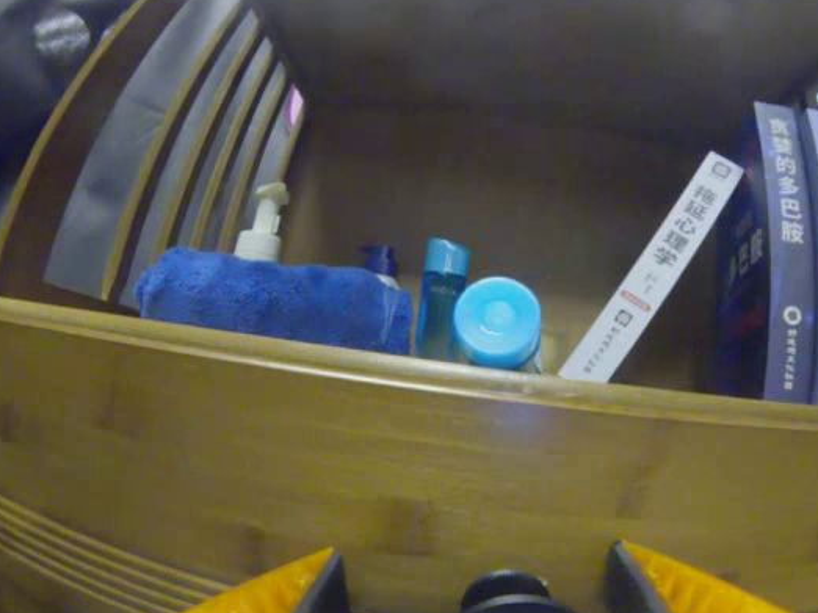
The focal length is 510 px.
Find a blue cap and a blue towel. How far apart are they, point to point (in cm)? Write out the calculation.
Blue cap: at (497, 315), depth ≈ 17.2 cm
Blue towel: at (204, 289), depth ≈ 25.0 cm
Gap across the image ≈ 15.8 cm
Depth gap = 25.0 - 17.2 = 7.8 cm
Distance = √(gap across the image² + depth gap²) = √(15.8² + 7.8²) = 17.6 cm
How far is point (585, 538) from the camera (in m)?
0.15
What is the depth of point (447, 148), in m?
0.55
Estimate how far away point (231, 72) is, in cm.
33.9
